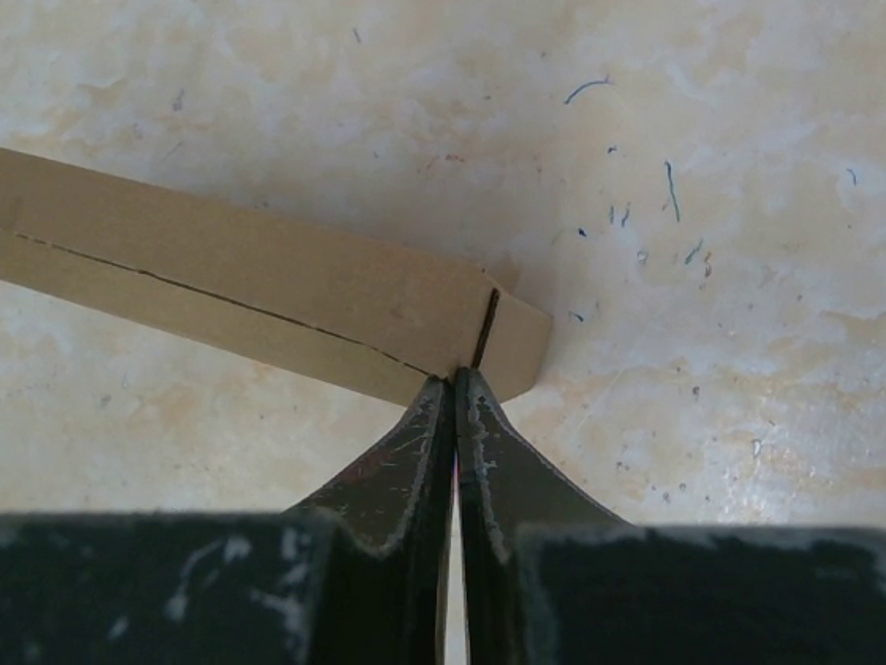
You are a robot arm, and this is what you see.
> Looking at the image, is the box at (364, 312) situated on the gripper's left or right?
left
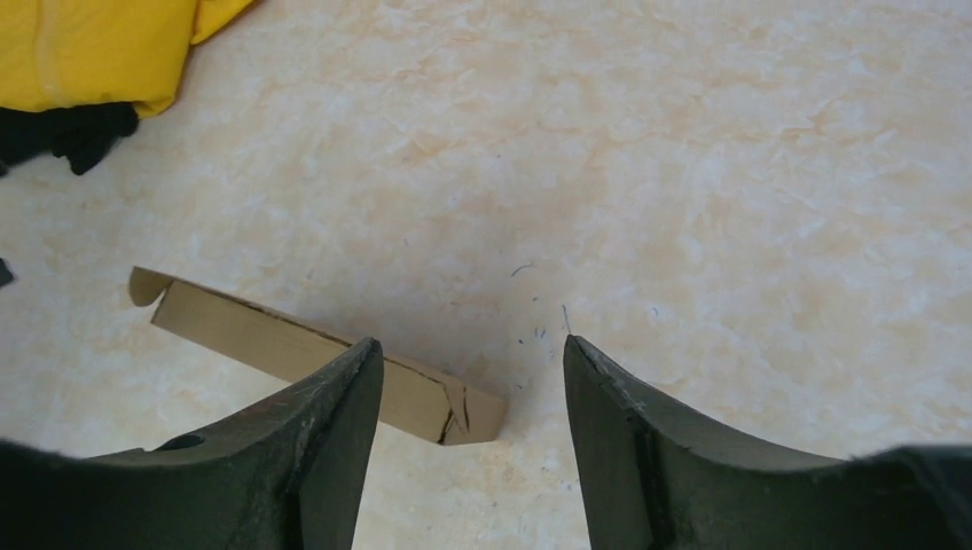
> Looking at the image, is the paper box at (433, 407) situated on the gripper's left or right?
left
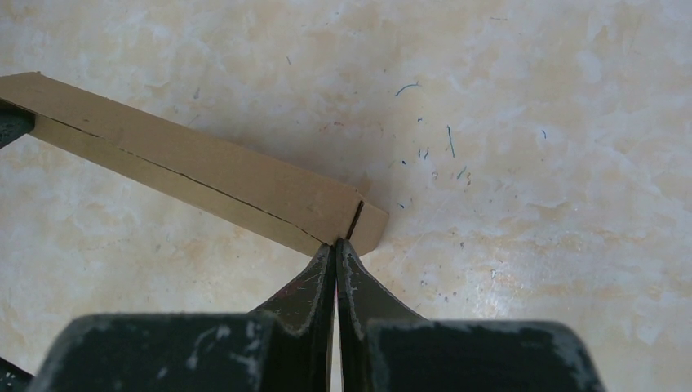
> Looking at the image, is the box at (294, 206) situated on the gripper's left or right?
left
